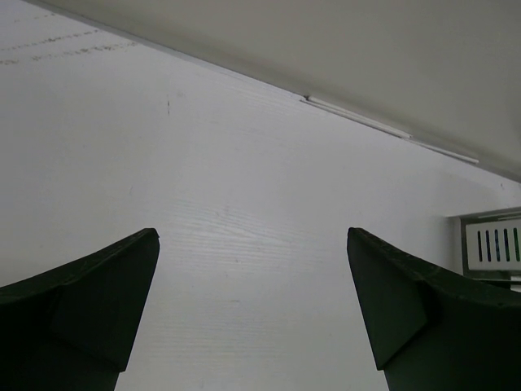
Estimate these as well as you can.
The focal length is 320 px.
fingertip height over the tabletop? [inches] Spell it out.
eight inches
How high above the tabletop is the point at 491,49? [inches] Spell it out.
five inches
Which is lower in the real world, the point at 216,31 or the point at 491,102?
the point at 216,31
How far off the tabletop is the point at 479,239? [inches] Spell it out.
two inches
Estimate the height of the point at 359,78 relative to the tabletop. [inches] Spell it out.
two inches
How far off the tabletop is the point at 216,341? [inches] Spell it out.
zero inches
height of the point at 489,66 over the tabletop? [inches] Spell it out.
five inches
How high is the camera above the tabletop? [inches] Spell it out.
thirteen inches
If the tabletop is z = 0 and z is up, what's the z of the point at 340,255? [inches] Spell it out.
zero inches
